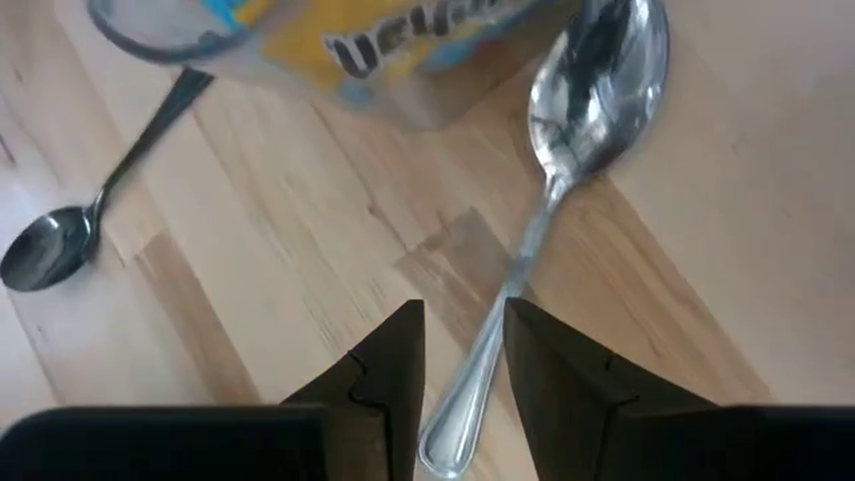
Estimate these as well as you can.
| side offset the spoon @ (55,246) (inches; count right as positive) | -7.9 |
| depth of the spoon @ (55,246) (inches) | 8.5 |
